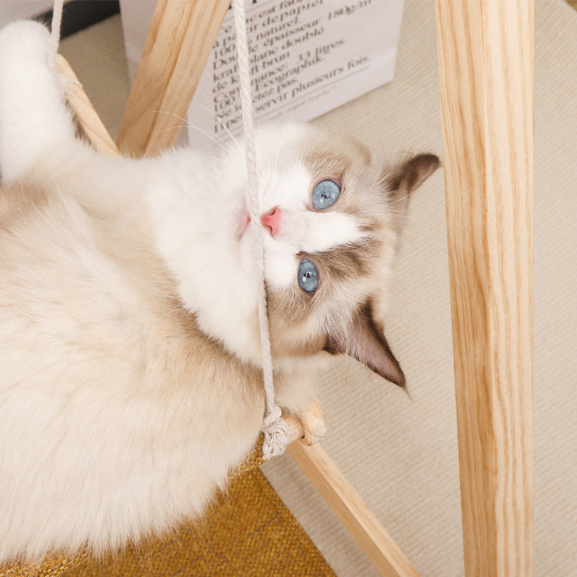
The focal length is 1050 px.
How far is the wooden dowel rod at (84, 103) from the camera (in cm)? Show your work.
Endpoints: (56, 54), (114, 155)
Real size: about 6.0 cm
Size in pixels = sqrt((114 - 56)^2 + (155 - 54)^2) = 116 px
Distance = focal length * real size / size in pixels = 1050 * 6.0 / 116 = 54.3 cm
